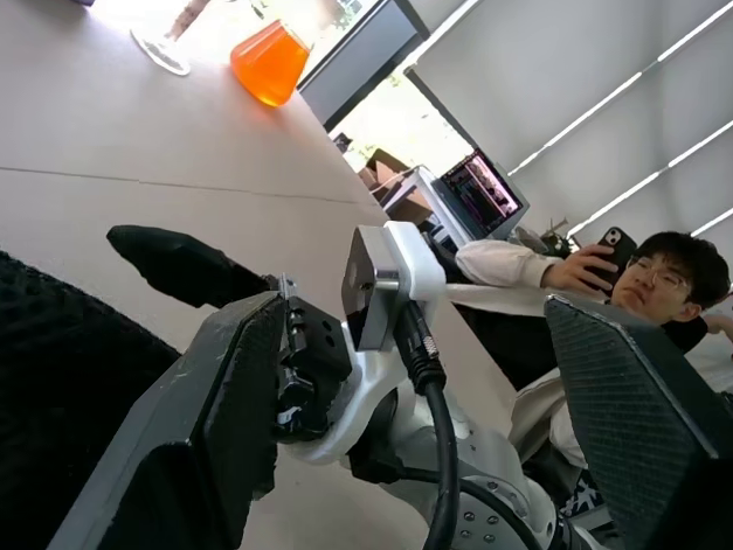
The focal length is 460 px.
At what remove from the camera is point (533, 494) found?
0.835 ft

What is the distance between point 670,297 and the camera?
92.2 centimetres

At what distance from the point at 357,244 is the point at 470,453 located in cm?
13.1

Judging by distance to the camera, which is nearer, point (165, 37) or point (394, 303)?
point (394, 303)

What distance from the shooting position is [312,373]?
18.1cm

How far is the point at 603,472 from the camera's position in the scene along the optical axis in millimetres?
79

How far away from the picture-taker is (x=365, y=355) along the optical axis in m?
0.190

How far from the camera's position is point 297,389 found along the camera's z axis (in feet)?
0.579

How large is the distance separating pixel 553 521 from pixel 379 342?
175mm

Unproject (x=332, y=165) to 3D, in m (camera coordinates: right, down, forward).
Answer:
(-0.053, -0.174, 0.730)

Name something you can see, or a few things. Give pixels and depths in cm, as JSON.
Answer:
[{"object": "person", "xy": [645, 277], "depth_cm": 93.7}]

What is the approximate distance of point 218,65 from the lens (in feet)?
1.999

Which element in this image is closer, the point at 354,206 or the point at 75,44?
the point at 75,44

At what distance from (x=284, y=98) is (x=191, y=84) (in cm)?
19.6

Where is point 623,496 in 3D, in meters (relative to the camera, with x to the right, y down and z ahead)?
(0.041, 0.036, 0.073)

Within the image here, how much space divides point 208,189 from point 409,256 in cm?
28.0

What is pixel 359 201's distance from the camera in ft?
2.371

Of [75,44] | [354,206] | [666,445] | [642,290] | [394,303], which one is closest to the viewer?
[666,445]
